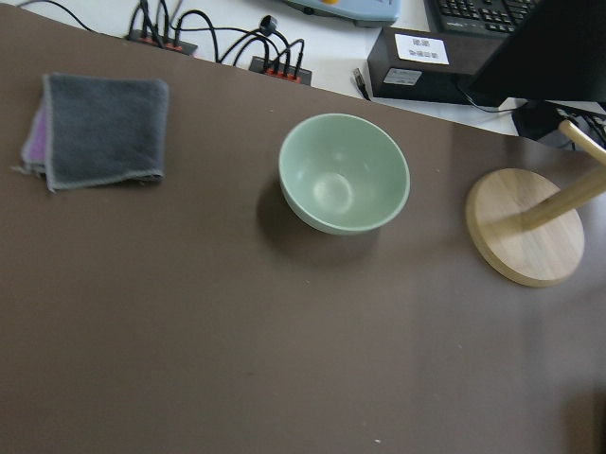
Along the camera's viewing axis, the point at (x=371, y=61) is 69 centimeters out.
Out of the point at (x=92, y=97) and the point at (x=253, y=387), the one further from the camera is the point at (x=92, y=97).
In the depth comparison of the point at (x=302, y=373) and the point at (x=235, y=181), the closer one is the point at (x=302, y=373).
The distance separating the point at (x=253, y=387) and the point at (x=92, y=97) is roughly 34 centimeters.
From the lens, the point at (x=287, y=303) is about 43 centimeters away.
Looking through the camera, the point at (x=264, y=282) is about 43 centimeters away.
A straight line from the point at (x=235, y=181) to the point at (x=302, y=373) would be 21 centimeters long.
